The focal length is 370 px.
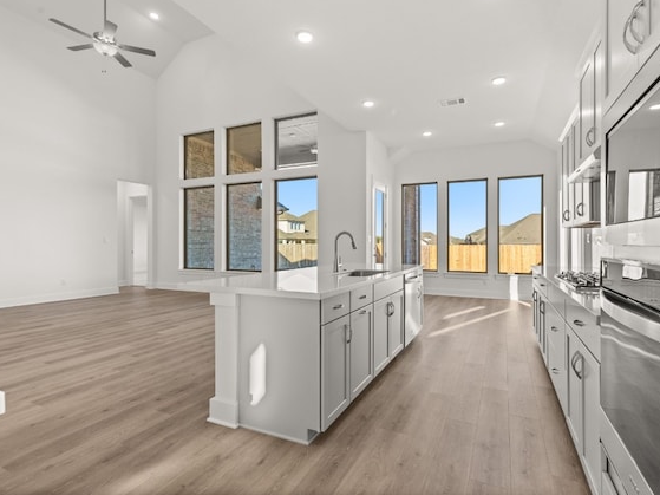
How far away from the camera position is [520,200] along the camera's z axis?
6871 mm

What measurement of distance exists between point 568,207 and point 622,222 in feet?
12.3

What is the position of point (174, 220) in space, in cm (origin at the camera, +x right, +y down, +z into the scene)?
(-363, -64, 877)

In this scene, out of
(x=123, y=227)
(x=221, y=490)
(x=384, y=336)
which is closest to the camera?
(x=221, y=490)

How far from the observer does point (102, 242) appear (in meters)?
7.86

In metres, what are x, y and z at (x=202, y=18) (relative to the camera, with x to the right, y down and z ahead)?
(-1.15, -2.08, 3.38)

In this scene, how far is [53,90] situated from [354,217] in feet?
20.0

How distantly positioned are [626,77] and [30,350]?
16.8ft

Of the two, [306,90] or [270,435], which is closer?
[270,435]

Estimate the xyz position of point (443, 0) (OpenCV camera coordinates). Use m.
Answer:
(0.94, -2.03, 2.98)

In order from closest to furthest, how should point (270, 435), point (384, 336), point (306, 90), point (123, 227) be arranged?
1. point (270, 435)
2. point (384, 336)
3. point (306, 90)
4. point (123, 227)

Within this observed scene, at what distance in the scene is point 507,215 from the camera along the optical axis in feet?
22.9

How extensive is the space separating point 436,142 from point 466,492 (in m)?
6.32

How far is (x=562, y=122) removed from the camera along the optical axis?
16.1 feet

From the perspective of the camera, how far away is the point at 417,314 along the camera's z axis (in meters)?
4.15

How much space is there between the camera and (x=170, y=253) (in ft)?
28.9

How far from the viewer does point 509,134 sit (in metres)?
6.32

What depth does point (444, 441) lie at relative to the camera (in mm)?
2068

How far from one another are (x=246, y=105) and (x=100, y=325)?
510 centimetres

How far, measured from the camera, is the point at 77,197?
7.44m

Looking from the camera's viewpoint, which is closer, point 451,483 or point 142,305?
point 451,483

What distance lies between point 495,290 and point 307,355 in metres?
6.02

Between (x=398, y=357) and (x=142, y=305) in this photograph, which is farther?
(x=142, y=305)
